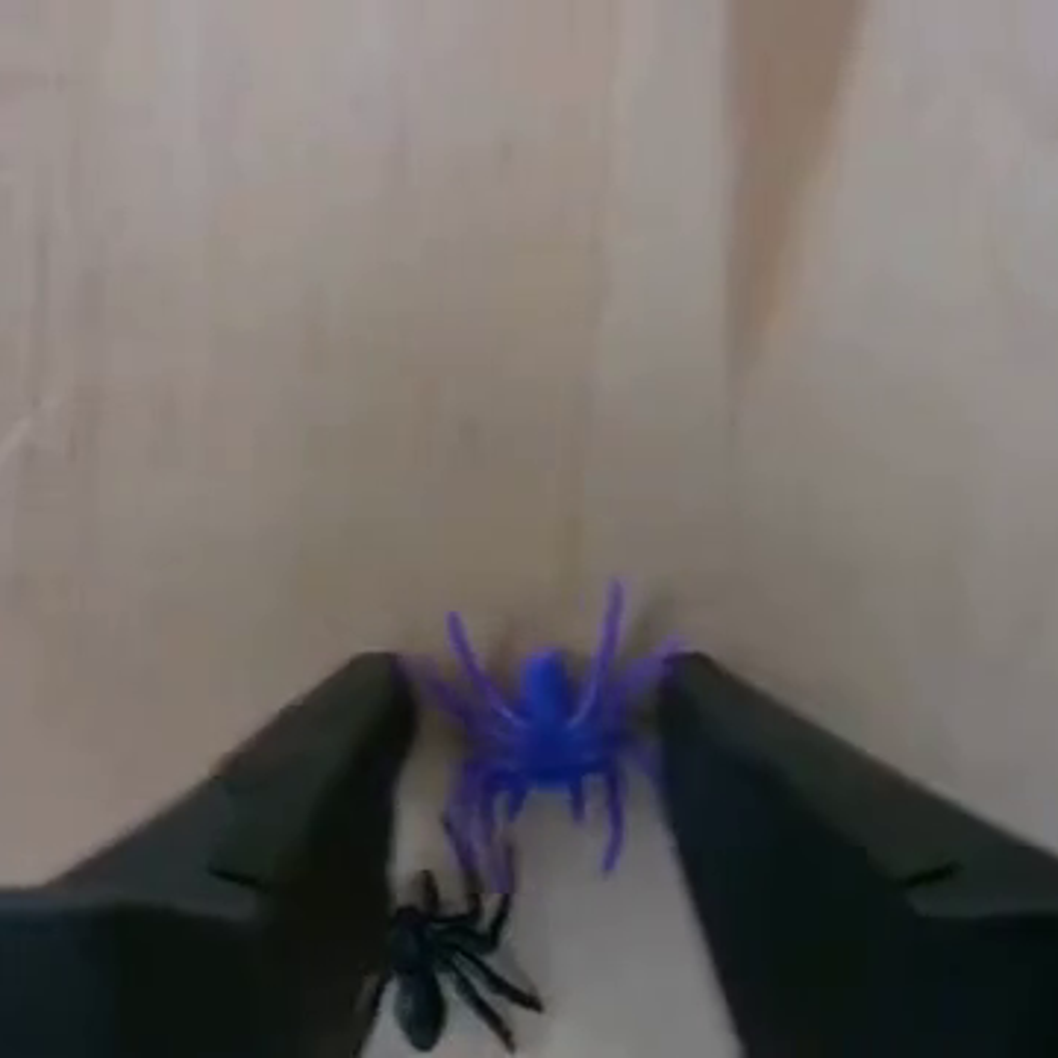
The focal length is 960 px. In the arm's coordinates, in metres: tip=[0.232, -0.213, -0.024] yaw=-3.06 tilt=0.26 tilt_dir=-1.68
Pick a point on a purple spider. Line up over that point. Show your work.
Purple spider: at (539, 721)
Where the gripper would land: (537, 702)
Offset right in the picture ≈ -0.001 m
Offset up in the picture ≈ 0.001 m
Picture right, in the arm's axes = (cos(yaw), sin(yaw)) = (cos(-3.06), sin(-3.06)) = (-0.997, -0.082)
Picture up, in the arm's axes = (-sin(yaw), cos(yaw)) = (0.082, -0.997)
Move = offset right * picture right + offset up * picture up = -0.001 * (-0.997, -0.082) + 0.001 * (0.082, -0.997) = (0.001, -0.001) m
Target = tip + move = (0.232, -0.213) + (0.001, -0.001) = (0.233, -0.214) m
Distance to move = sqrt(0.001^2 + (-0.001)^2) = 0.001 m
Lined up before moving (within 0.02 m)? 0.001 < 0.02, so yes
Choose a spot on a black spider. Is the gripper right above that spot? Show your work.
Black spider: at (439, 971)
Where the gripper would land: (537, 702)
Offset right in the picture ≈ -0.011 m
Offset up in the picture ≈ -0.027 m
Picture right, in the arm's axes = (cos(yaw), sin(yaw)) = (cos(-3.06), sin(-3.06)) = (-0.997, -0.082)
Picture up, in the arm's axes = (-sin(yaw), cos(yaw)) = (0.082, -0.997)
Move = offset right * picture right + offset up * picture up = -0.011 * (-0.997, -0.082) + (-0.027) * (0.082, -0.997) = (0.009, 0.028) m
Target = tip + move = (0.232, -0.213) + (0.009, 0.028) = (0.241, -0.185) m
Distance to move = sqrt(0.009^2 + 0.028^2) = 0.029 m
Lined up (within 0.02 m)? 0.029 >= 0.02, so no
